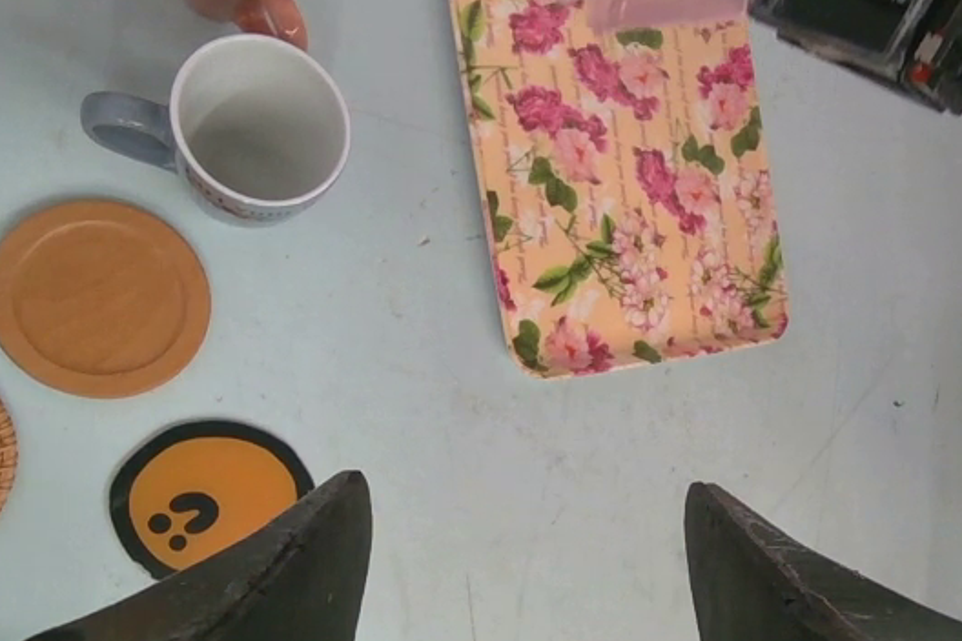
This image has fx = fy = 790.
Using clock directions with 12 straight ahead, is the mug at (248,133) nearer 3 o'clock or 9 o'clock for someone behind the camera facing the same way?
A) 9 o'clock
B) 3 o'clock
A
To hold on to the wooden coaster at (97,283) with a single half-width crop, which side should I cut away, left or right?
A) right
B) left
A
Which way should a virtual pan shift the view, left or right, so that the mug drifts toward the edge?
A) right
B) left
A
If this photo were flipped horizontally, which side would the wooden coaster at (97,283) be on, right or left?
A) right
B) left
A
